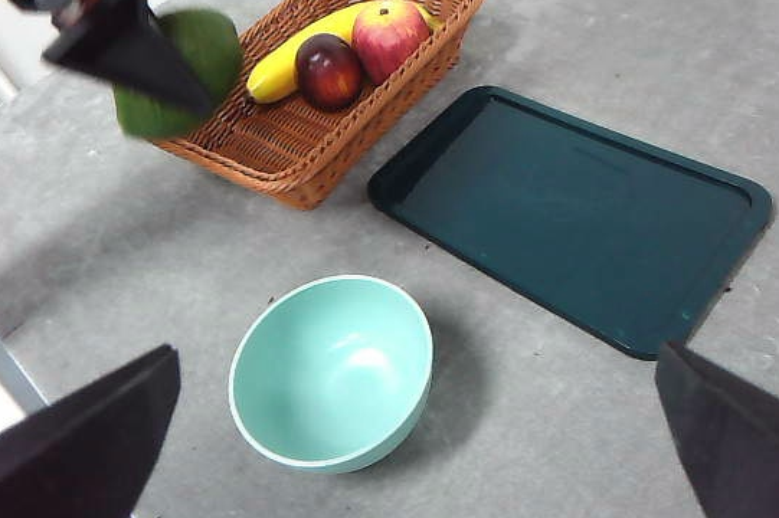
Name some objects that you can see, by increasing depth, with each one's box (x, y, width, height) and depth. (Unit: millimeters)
- mint green bowl: [229, 275, 203, 198]; 423 mm
- dark green tray: [369, 86, 403, 274]; 448 mm
- red apple: [295, 33, 68, 78]; 561 mm
- yellow banana: [246, 0, 196, 104]; 595 mm

